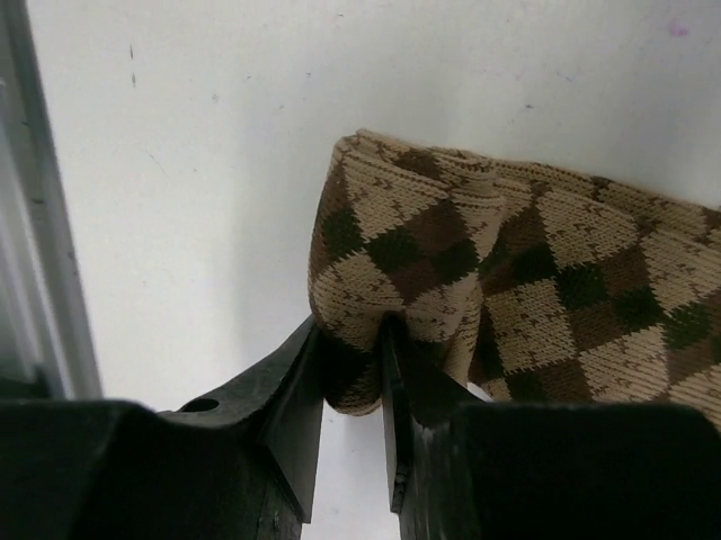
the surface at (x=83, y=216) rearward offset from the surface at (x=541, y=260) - 1.1 inches.
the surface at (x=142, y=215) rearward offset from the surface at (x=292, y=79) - 1.1 inches.
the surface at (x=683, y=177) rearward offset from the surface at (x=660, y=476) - 3.8 inches.
